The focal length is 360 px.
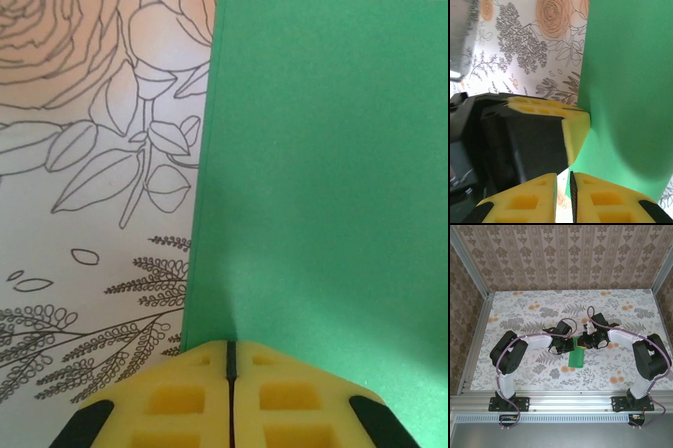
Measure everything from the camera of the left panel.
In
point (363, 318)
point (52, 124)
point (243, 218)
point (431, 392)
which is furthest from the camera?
point (431, 392)

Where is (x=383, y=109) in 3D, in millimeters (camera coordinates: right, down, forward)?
(39, -28, 88)

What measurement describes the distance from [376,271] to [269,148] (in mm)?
52

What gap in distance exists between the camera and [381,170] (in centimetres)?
9.3

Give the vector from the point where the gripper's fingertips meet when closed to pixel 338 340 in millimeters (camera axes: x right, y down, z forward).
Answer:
(32, 0, 13)

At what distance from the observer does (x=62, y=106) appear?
0.060 m

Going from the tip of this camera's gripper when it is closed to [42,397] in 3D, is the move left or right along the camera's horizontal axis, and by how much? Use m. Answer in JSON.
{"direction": "left", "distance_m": 0.039}

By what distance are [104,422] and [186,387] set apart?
0.018m

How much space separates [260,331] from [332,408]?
35 millimetres

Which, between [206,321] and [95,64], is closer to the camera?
[95,64]

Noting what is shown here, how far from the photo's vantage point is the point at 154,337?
0.082 meters

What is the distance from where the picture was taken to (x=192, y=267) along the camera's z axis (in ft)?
0.268

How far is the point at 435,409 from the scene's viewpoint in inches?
5.84

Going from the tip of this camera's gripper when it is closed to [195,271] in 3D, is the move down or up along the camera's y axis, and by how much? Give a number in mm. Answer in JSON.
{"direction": "up", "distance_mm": 24}

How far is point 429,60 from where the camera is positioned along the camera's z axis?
0.289 ft

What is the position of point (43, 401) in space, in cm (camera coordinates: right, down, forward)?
(-3.7, 3.6, 7.4)

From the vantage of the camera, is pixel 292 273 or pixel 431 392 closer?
pixel 292 273

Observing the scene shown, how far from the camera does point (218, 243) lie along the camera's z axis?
0.082 metres

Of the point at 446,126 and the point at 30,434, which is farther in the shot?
the point at 446,126

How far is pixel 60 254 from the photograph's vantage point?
0.220 feet

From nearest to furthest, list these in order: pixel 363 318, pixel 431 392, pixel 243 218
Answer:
pixel 243 218
pixel 363 318
pixel 431 392

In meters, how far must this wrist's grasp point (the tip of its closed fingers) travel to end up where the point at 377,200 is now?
0.056

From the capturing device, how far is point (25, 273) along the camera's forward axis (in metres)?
0.065

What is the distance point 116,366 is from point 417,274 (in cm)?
9.3

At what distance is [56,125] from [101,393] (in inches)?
1.90

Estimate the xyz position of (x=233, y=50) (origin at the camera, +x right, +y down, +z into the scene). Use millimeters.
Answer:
(2, -34, 71)

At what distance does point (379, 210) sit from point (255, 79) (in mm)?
50
